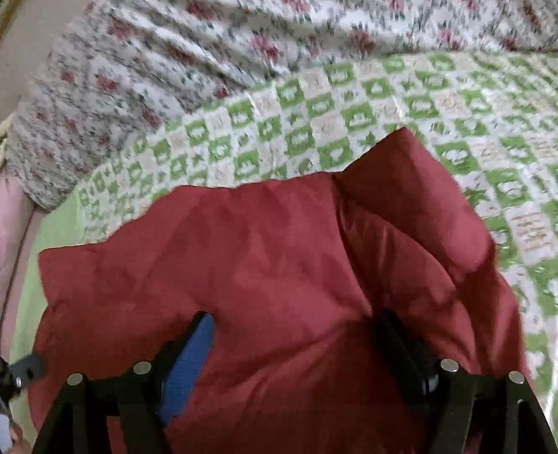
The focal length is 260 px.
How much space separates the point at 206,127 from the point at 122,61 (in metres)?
0.201

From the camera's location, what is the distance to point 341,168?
0.272 metres

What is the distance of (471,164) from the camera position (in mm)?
188

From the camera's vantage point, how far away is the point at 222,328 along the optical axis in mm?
113

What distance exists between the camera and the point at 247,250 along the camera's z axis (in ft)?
0.417

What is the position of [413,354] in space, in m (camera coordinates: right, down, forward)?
(0.044, 0.042, 0.070)

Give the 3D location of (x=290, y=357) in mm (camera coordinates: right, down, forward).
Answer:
(5, 56, 102)

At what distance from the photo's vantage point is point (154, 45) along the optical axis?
0.985 feet

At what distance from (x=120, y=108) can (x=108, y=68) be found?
0.274 feet

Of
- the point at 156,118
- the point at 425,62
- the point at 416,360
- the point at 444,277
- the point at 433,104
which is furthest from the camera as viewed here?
the point at 156,118

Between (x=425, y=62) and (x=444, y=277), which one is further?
(x=425, y=62)

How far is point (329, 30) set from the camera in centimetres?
29.1

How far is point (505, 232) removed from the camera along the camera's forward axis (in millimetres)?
142

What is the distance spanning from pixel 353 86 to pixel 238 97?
17.6cm

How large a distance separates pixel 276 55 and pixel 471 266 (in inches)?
14.97

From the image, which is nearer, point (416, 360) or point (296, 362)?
point (416, 360)

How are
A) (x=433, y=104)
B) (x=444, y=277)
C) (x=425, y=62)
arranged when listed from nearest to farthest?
(x=444, y=277) → (x=433, y=104) → (x=425, y=62)

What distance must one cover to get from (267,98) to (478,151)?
29.6 centimetres

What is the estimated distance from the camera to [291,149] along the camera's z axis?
0.319m

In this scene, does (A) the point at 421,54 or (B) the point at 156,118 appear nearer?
(A) the point at 421,54

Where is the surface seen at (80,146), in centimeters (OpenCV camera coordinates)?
(-43.9, -18.5, 42.9)

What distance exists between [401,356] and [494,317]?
0.044 meters

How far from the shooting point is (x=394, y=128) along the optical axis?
25.7 cm
